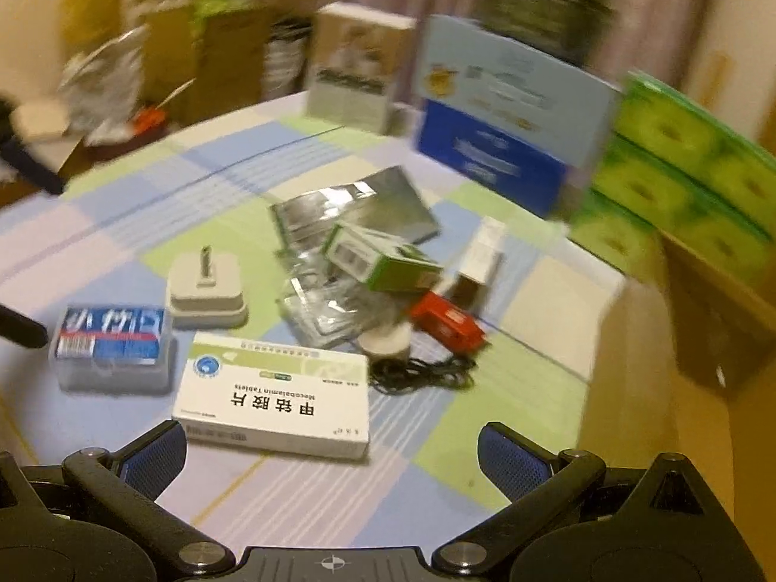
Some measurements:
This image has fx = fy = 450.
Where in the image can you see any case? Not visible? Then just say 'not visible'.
(113, 347)
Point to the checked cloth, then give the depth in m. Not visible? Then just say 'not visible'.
(106, 216), 0.424 m
